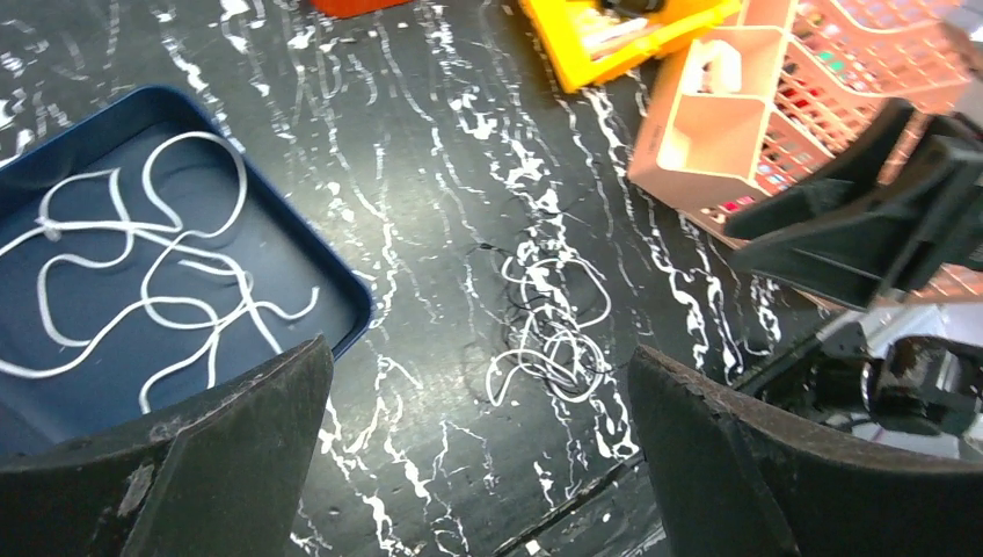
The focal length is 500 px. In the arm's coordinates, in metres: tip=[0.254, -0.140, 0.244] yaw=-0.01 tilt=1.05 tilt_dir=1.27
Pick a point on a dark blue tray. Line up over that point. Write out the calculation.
Dark blue tray: pixel (56, 409)
Spot straight below the gripper: (351, 339)
Gap right in the image ≈ -0.158 m
Gap up in the image ≈ -0.040 m
Image right, in the arm's axes = (cos(yaw), sin(yaw)) = (cos(-0.01), sin(-0.01)) = (1.000, -0.010)
Image up, in the arm's axes = (-sin(yaw), cos(yaw)) = (0.010, 1.000)
Move = gap right * image right + gap up * image up = -0.158 * (1.000, -0.010) + (-0.040) * (0.010, 1.000) = (-0.158, -0.038) m
Goal = tip + move = (0.254, -0.140) + (-0.158, -0.038) = (0.096, -0.178) m
Length of the move = sqrt((-0.158)^2 + (-0.038)^2) = 0.163 m
Already lined up (within 0.02 m)? 0.163 >= 0.02, so no
